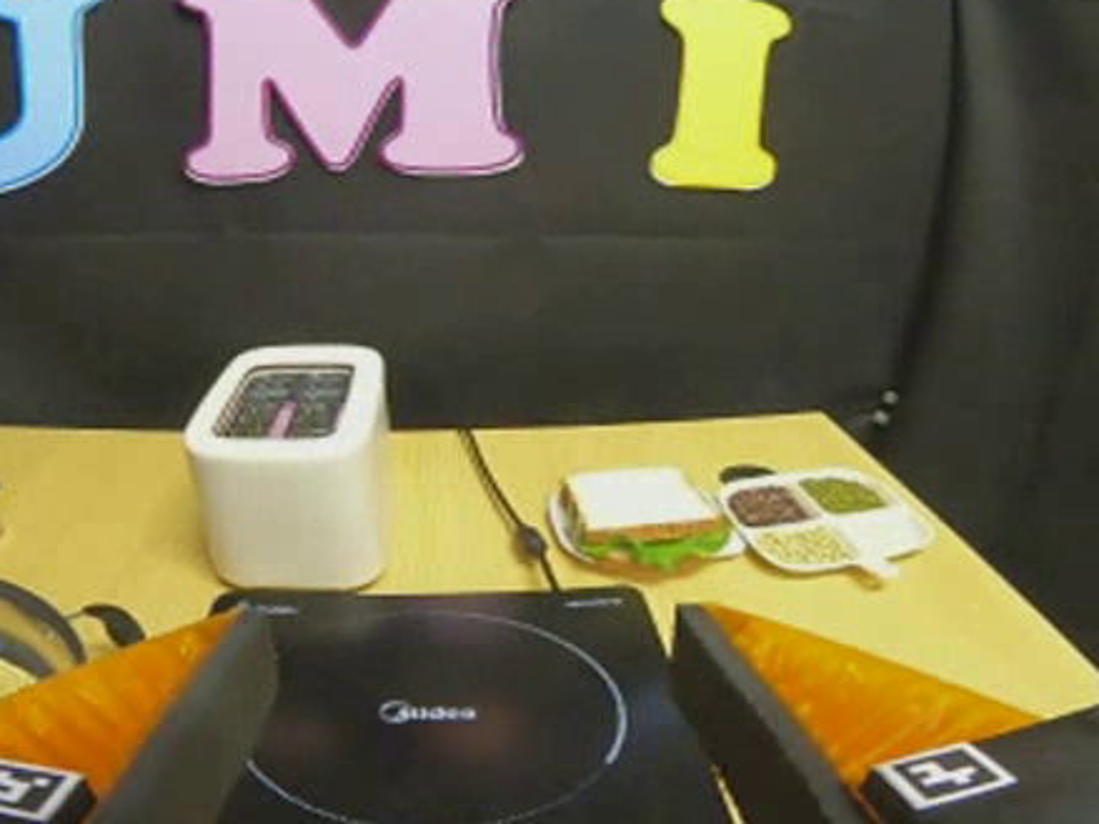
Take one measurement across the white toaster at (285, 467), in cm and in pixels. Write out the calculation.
Actual size ~ 13.0 cm
Opposite edges: (191, 467), (386, 467)
Size in pixels = 386 - 191 = 195 px
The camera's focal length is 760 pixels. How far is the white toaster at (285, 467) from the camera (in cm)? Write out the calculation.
Depth = focal length * actual size / size in pixels = 760 * 13.0 / 195 = 50.7 cm
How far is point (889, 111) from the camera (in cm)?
79.1
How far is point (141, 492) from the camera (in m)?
0.71
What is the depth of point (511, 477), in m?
0.70
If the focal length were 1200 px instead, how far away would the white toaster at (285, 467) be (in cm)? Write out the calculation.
Depth = focal length * actual size / size in pixels = 1200 * 13.0 / 195 = 80.0 cm
